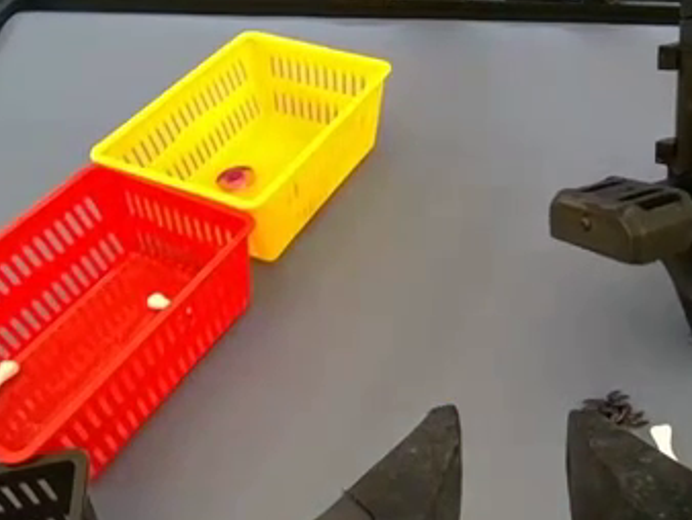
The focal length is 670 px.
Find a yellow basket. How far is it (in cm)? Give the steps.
Pixel: (273, 109)
Opposite edges: (193, 71), (332, 192)
Size in pixels = sqrt((332 - 193)^2 + (192 - 71)^2) = 184 px
Physical size ≈ 11.8 cm
Depth = focal length * physical size / size in pixels = 670 * 11.8 / 184 = 43.0 cm
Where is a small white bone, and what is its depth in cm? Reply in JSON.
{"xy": [9, 367], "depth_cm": 33.7}
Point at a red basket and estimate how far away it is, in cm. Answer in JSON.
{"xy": [41, 301], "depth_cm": 35.2}
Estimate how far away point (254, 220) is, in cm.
32.7
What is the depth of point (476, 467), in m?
0.304
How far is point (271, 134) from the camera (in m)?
0.460
